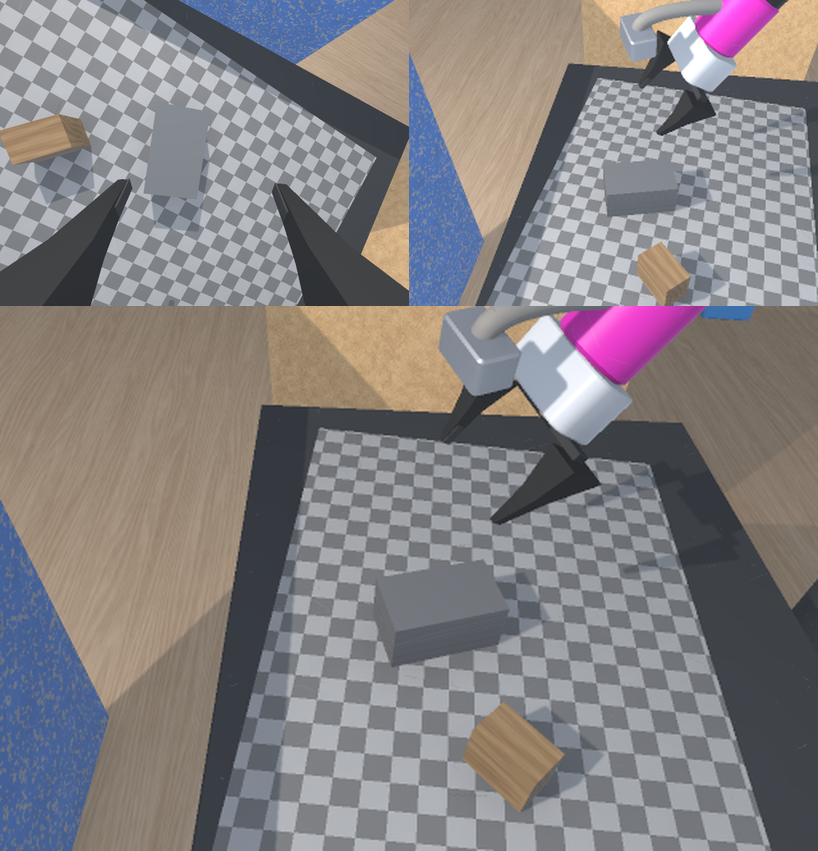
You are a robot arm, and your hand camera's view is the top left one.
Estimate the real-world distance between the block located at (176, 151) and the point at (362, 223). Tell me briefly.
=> Somewhere around 30.4 centimetres.
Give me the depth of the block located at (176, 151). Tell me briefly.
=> 19.1 centimetres or so.
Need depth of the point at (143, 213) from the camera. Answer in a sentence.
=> The depth is 23.5 centimetres.
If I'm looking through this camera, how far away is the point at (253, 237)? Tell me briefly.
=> Looks like 25.9 centimetres.
